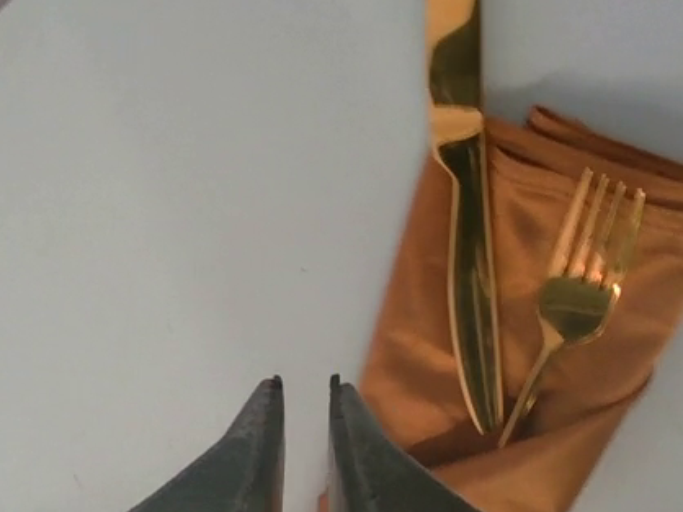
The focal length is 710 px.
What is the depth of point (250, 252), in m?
0.30
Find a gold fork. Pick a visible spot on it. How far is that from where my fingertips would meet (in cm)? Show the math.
Where the fingertips would meet: pixel (305, 391), depth ≈ 14.9 cm
Gold fork: pixel (579, 293), depth ≈ 23.0 cm
Forward = object depth − fingertip depth = 23.0 − 14.9 = 8.1 cm
Right of the fingertips ≈ 8.8 cm
Down from the fingertips ≈ -2.3 cm
Distance = √(forward² + right² + down²) = √(8.1² + 8.8² + (-2.3)²) = 12.2 cm
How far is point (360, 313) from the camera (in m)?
0.29
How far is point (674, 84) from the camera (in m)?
0.21
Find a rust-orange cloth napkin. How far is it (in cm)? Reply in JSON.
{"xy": [522, 481], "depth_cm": 25.2}
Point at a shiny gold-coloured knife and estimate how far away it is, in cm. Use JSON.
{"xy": [487, 388], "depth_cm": 25.5}
